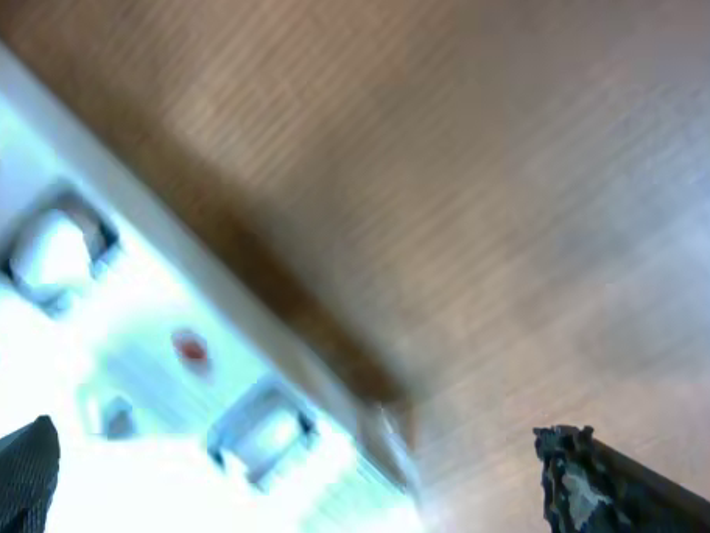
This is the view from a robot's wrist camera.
camera depth of point (397, 405): 12 centimetres.
camera depth of point (366, 331): 11 centimetres.
camera depth of point (189, 234): 10 centimetres.
camera depth of point (271, 296): 11 centimetres.
